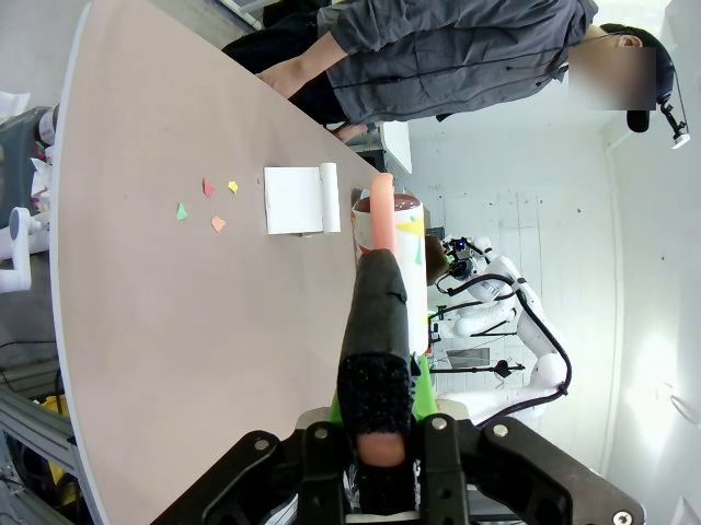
the tabletop at pixel (165, 307) depth: 1.2 ft
d(the tabletop at pixel (165, 307), the spot at pixel (616, 424)): 14.3 ft
camera depth of the spot at pixel (564, 112): 11.3 ft
distance from camera to the spot at pixel (685, 246): 6.9 ft
distance the spot at pixel (254, 380) to the spot at pixel (685, 246): 9.6 ft
